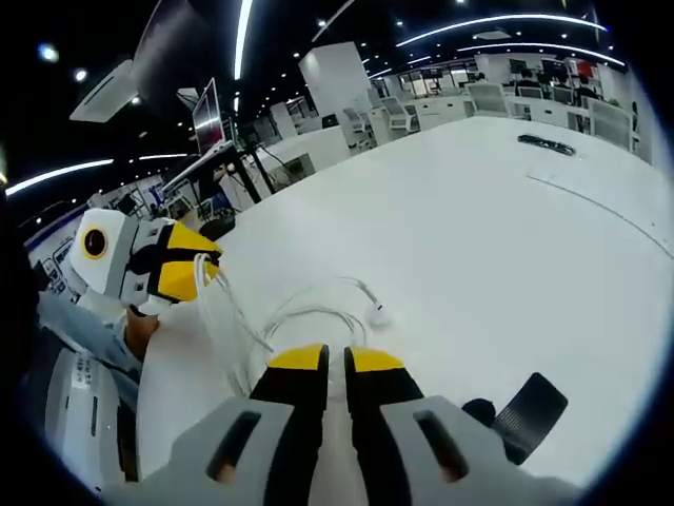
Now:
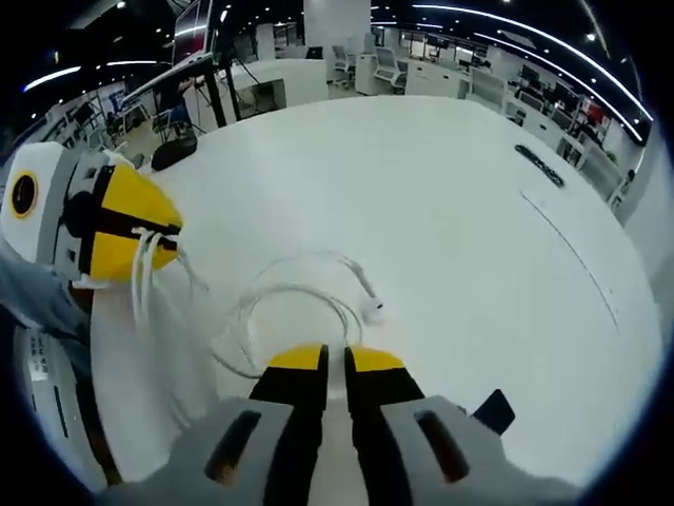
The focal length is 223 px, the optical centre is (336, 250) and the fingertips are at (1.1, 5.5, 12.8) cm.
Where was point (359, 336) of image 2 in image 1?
[363, 340]
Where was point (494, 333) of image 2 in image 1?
[518, 315]
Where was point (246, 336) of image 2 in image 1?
[269, 354]
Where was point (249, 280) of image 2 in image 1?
[275, 310]
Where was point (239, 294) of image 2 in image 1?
[265, 322]
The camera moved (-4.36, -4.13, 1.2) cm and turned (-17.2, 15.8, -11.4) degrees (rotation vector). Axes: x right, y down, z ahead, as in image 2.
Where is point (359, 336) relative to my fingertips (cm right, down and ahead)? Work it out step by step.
Same point in image 1: (363, 340)
Lens distortion: small
With the camera's turn undone = (363, 340) rotated by (17.2, -15.8, 11.4) degrees = (290, 267)
Shift in x = 290 - 359 = -69 px
Pixels from centre = 290 - 336 = -46 px
Depth = (focal length * move right - pixels from centre * move ahead) / shift = (223 * (-4.36) - (-46) * 1.2) / (-69) = (-972.28 - (-55.2)) / (-69) = -917.08 / (-69) = 13.3 cm
Right of the camera ≈ 1.5 cm
Down from the camera ≈ 5.5 cm
From the fingertips = (right, down, depth) - fingertips = (1.5, 5.5, 13.3) - (1.1, 5.5, 12.8) = (0.4, 0.0, 0.5) cm
Between the fingers? maybe
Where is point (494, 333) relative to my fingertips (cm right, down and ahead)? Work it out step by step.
Same point in image 1: (518, 315)
Lens distortion: too large to triangulate
Estimated depth ≈ 13.4 cm
Right of the camera ≈ 12.5 cm
Down from the camera ≈ 6.6 cm
From the fingertips = (right, down, depth) - fingertips = (12.5, 6.6, 13.4) - (1.1, 5.5, 12.8) = (11.4, 1.1, 0.6) cm
Between the fingers? no
